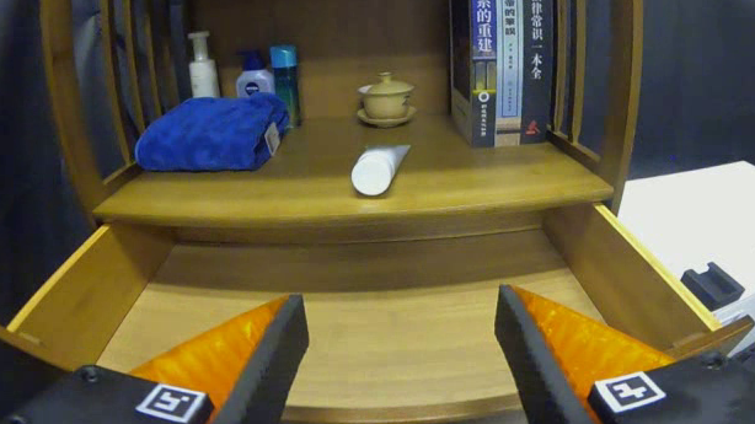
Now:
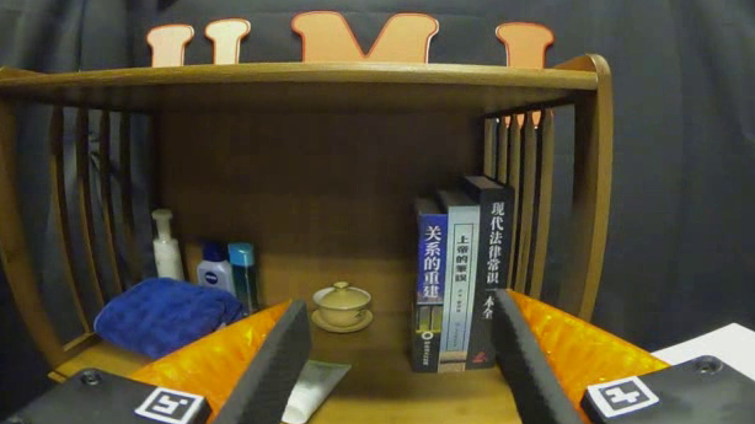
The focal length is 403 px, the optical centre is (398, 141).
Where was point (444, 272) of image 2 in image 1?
[495, 26]
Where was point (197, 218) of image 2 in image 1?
[232, 38]
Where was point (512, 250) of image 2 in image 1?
[552, 19]
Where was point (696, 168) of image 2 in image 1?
[691, 23]
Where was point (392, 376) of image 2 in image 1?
[453, 151]
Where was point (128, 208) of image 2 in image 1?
[167, 30]
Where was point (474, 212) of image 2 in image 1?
out of view
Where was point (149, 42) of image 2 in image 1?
out of view
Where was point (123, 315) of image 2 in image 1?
[167, 131]
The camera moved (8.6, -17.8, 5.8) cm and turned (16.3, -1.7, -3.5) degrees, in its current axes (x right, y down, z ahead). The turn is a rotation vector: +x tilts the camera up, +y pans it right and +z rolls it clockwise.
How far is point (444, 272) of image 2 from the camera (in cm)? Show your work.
Match in image 1: (495, 26)
Lens distortion: too large to triangulate
Depth ≈ 42.3 cm
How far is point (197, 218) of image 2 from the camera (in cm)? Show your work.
Match in image 1: (232, 38)
Lens distortion: too large to triangulate
Depth ≈ 62.0 cm
